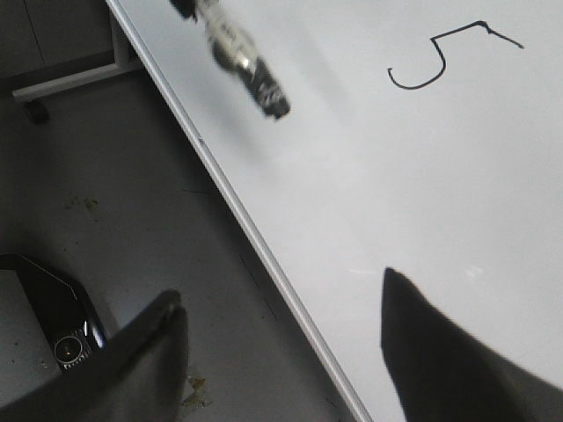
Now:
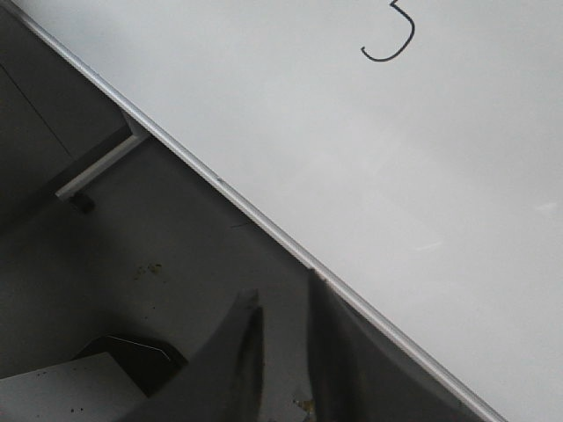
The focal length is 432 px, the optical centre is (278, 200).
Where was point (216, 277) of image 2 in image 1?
[151, 234]
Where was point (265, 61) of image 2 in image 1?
[290, 43]
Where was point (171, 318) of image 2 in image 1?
[91, 259]
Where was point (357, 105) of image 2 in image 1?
[363, 120]
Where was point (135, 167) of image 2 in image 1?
[105, 96]
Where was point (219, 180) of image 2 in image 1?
[200, 140]
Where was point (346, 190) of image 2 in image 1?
[322, 195]
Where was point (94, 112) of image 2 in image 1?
[83, 26]
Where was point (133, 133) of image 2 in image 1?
[115, 61]
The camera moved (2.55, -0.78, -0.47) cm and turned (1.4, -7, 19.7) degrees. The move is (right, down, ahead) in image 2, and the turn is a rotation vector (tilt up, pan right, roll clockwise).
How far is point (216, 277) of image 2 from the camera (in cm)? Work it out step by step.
Match in image 1: (151, 234)
Lens distortion: small
Corrected for the turn = (151, 234) rotated by (-1.4, 7, -19.7) degrees = (225, 275)
Parallax in x = 225 − 216 = 9 px, too small to triangulate
Depth ≈ 119.9 cm
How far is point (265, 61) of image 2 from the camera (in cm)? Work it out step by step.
Match in image 1: (290, 43)
Lens distortion: small
Corrected for the turn = (290, 43) rotated by (-1.4, 7, -19.7) degrees = (290, 50)
Parallax in x = 290 − 265 = 25 px
Pixels from centre = 290 − 278 = 12 px
Depth = (focal length × move right − pixels from centre × move ahead) / parallax = (432 × 2.55 − 12 × (-0.47)) / 25 = (1101.6 − (-5.64)) / 25 = 1107.24 / 25 = 44.3 cm
